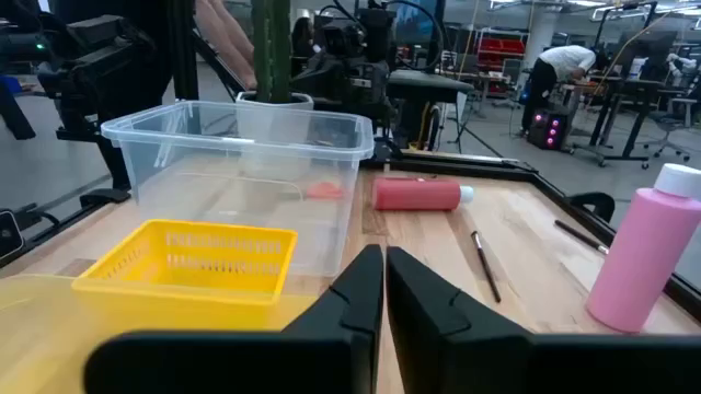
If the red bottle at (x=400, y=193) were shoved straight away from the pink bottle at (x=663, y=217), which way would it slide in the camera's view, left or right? left
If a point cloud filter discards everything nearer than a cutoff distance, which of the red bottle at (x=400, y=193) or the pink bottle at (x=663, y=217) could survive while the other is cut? the red bottle
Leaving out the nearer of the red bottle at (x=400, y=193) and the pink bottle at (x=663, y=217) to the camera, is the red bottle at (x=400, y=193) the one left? yes
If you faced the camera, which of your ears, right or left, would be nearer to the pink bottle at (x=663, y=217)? left
